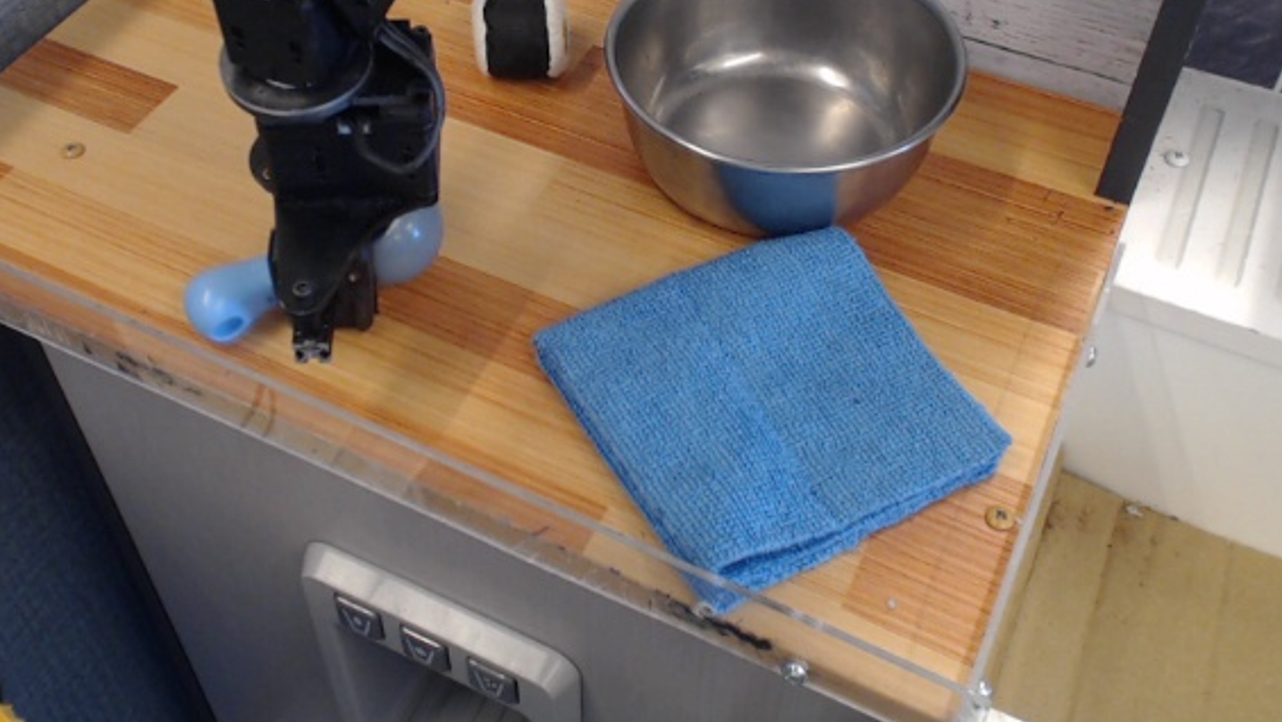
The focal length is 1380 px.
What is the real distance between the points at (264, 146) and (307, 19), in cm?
5.2
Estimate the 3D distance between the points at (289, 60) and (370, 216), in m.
0.06
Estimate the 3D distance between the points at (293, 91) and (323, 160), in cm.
2.8
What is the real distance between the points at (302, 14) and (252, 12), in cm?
1.5
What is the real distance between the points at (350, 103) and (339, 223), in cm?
4.2
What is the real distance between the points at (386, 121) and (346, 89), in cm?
1.5
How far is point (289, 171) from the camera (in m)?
0.38
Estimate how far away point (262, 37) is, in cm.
34.4
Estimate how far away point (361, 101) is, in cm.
35.9
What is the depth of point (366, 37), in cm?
35.0
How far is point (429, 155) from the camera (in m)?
0.38
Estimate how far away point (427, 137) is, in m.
0.37
